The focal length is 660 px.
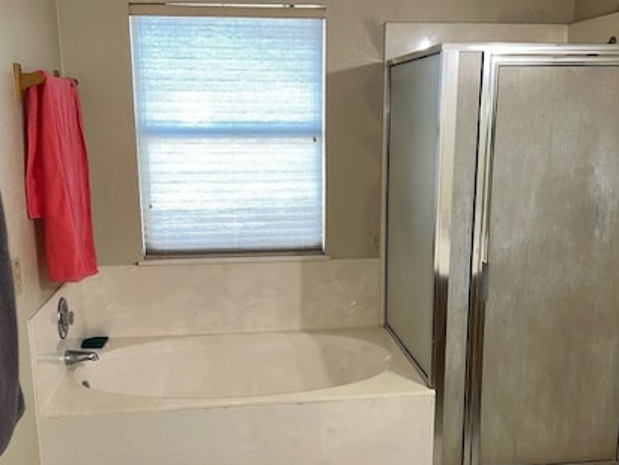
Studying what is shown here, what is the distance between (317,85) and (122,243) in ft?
3.91

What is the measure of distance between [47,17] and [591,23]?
7.75 feet

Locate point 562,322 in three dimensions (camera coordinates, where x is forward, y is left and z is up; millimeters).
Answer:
(2572, -999, -356)

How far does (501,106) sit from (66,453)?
205cm

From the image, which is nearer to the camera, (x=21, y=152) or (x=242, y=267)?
(x=21, y=152)

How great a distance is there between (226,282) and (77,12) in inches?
54.0

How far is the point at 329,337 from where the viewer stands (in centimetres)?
322

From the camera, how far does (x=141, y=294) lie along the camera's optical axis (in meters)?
3.21

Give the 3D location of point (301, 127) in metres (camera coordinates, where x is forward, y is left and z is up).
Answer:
(3.19, 0.04, 0.50)

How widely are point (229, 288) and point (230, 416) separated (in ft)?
2.93

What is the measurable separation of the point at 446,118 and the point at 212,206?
1288 mm

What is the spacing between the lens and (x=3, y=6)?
2.24 m

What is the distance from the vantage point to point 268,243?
3.28 m

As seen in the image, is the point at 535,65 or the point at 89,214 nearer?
the point at 535,65

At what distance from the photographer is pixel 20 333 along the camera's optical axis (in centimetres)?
221

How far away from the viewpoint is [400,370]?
9.06ft

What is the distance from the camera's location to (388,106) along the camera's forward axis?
316 cm

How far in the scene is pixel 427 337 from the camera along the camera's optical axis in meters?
2.65

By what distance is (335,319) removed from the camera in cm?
334

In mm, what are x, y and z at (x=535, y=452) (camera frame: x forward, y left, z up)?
(2657, -933, -904)
